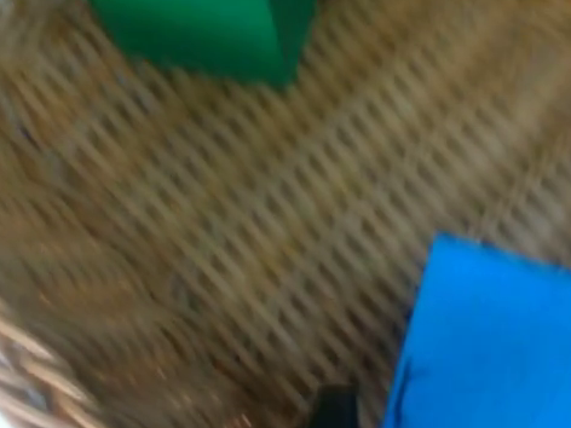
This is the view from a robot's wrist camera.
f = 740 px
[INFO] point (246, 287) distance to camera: 19.5 centimetres
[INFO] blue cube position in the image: (535, 382)
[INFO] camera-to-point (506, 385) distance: 13.0 centimetres
